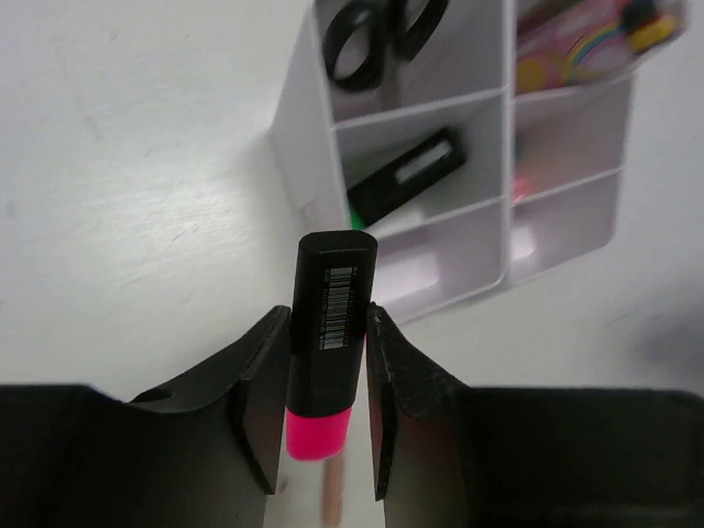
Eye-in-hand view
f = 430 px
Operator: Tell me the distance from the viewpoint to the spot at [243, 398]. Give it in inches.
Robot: 3.1 inches
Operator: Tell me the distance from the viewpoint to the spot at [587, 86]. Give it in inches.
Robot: 9.2 inches
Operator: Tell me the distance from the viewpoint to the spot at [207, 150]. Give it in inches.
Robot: 10.8 inches
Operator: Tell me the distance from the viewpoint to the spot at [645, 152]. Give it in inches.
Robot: 16.0 inches
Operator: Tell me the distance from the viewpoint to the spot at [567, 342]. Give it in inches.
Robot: 14.2 inches
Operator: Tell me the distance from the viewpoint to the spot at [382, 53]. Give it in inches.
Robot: 7.5 inches
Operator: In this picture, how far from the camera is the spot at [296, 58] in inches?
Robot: 7.7 inches
